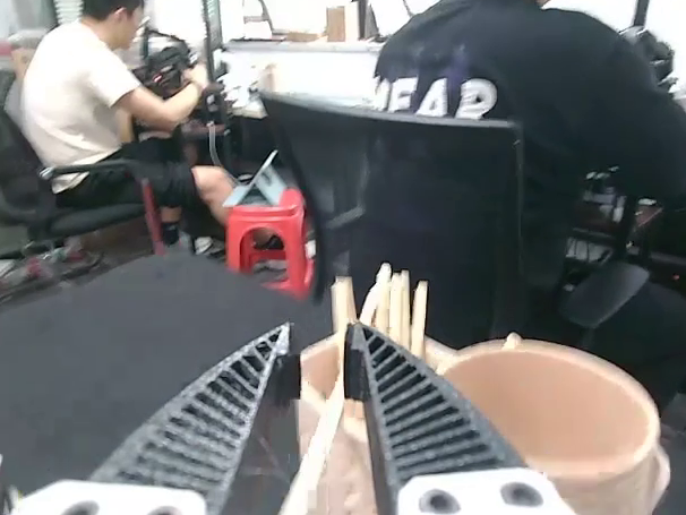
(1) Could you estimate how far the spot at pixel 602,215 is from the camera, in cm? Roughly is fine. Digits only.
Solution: 116
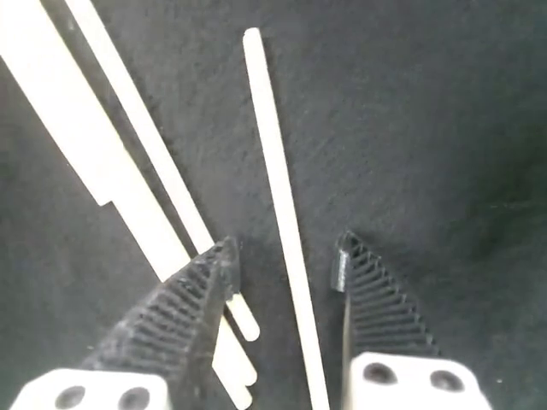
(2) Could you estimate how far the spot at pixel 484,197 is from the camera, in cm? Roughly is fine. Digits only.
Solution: 13
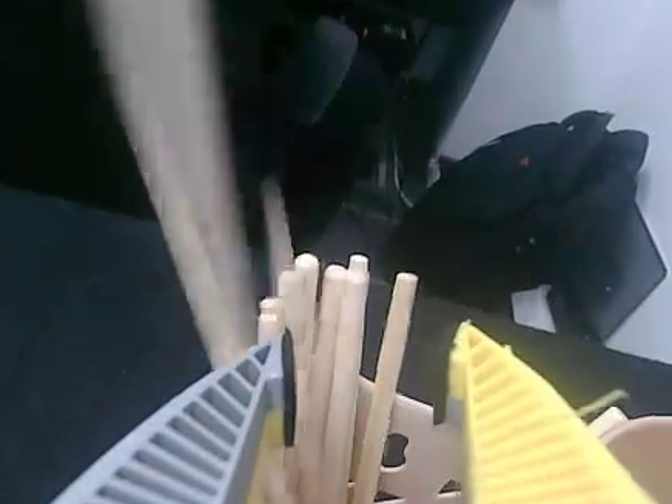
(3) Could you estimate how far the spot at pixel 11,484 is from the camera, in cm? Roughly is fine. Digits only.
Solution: 34
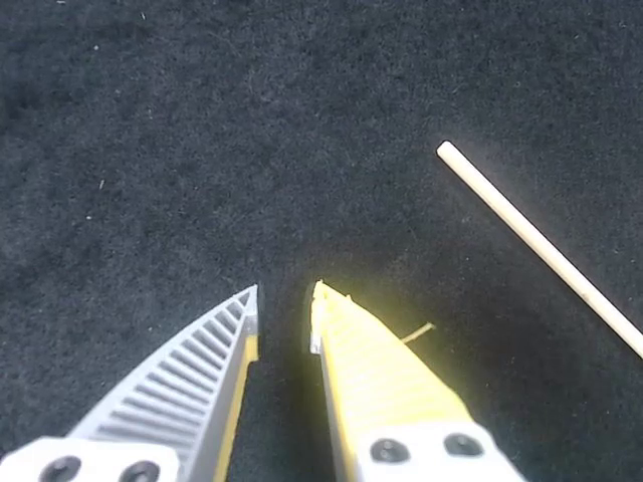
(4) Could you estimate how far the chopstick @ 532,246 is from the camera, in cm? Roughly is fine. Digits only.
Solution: 18
